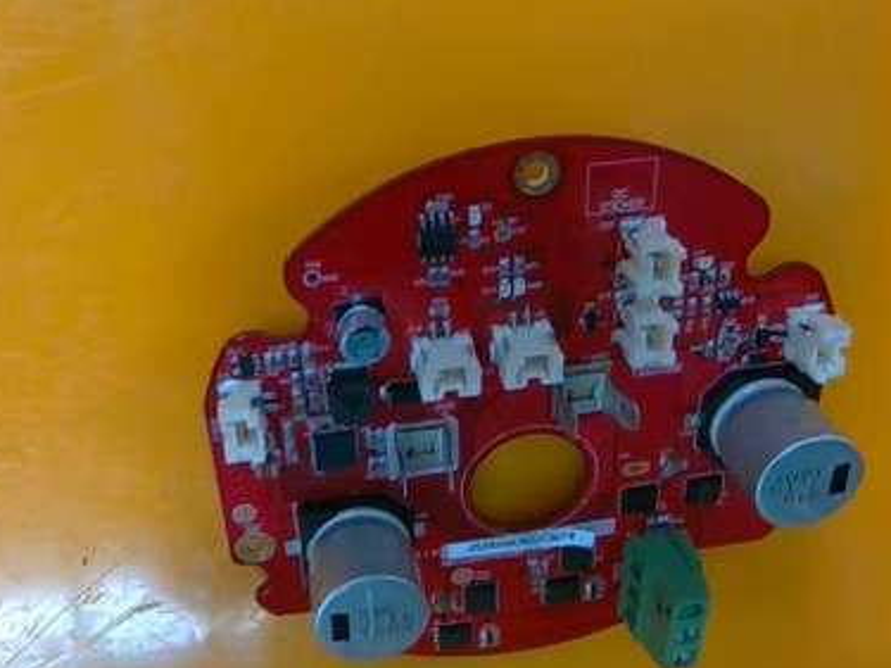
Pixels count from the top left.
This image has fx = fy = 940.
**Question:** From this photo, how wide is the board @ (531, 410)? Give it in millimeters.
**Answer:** 86 mm

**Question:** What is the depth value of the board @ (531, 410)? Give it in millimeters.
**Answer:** 135 mm

